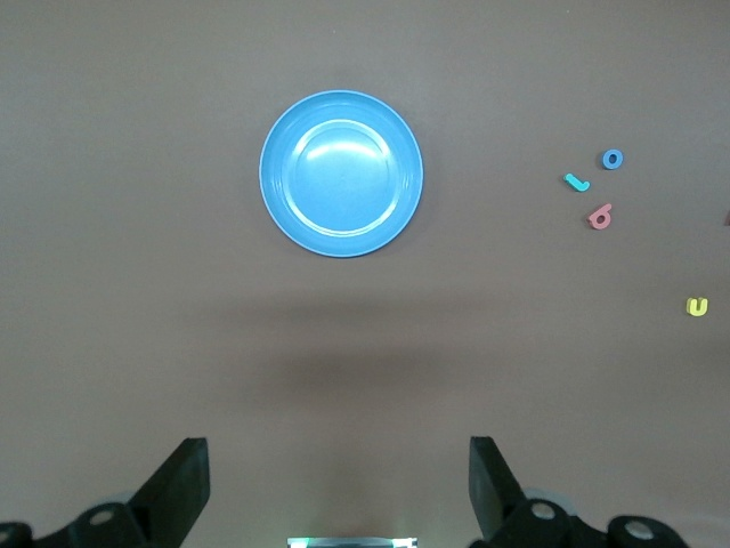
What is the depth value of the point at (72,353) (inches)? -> 23.5
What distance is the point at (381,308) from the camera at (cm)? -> 59.1
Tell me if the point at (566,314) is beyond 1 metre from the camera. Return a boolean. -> False
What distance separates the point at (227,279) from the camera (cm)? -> 58.1
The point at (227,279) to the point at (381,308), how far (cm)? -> 20.7
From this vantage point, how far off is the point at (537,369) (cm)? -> 61.1
